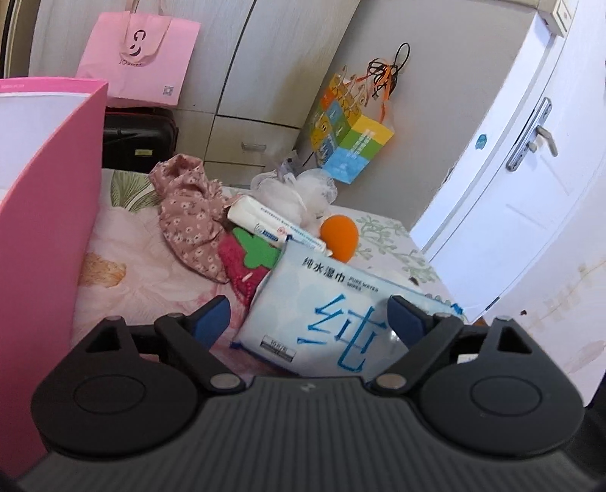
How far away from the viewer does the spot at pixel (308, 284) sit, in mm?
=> 157 mm
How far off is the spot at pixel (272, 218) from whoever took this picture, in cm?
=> 21.1 cm
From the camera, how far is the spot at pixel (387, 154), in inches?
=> 26.9 in
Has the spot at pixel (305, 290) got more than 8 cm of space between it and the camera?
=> Yes
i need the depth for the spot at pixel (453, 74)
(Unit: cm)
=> 50.3 cm
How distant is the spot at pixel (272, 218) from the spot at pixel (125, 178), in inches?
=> 6.8 in
